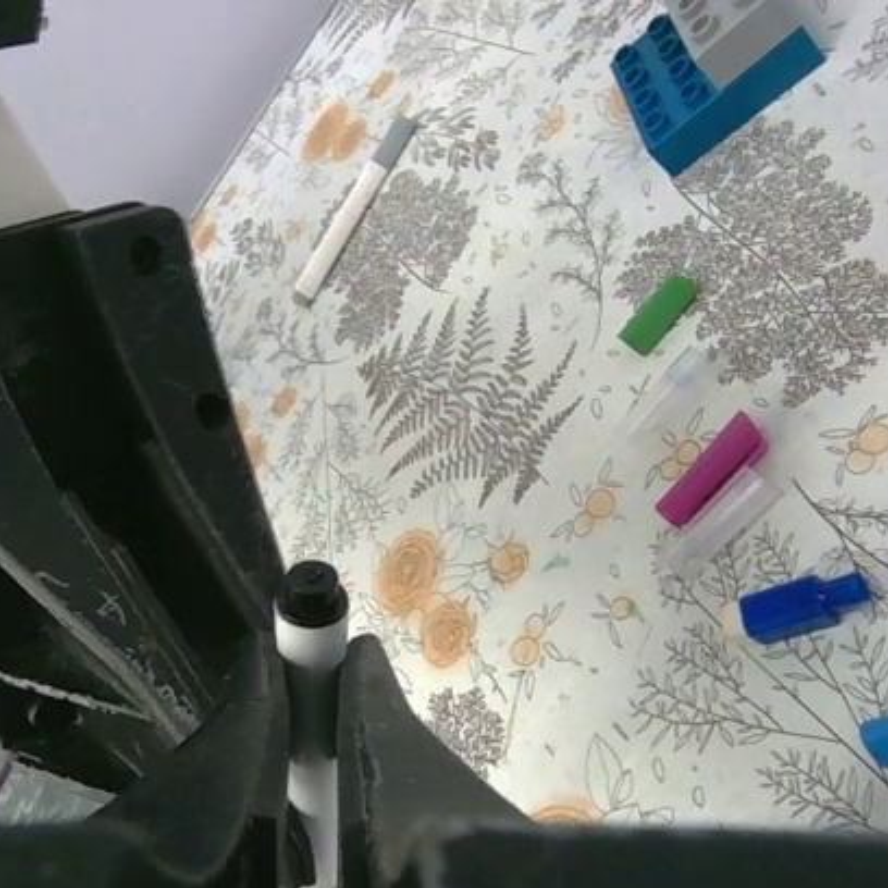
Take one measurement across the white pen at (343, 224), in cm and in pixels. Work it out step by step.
Physical size ≈ 12.4 cm
Edge pixels: (297, 302), (408, 117)
Size in pixels = √((408 - 297)² + (302 - 117)²) = 216 px
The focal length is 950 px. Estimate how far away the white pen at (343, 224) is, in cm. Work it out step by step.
Depth = focal length × physical size / size in pixels = 950 × 12.4 / 216 = 54.5 cm
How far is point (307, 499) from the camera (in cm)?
49.7
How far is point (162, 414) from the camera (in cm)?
17.3
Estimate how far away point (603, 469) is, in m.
0.352
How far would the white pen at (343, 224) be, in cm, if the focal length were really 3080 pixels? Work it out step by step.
Depth = focal length × physical size / size in pixels = 3080 × 12.4 / 216 = 176.8 cm
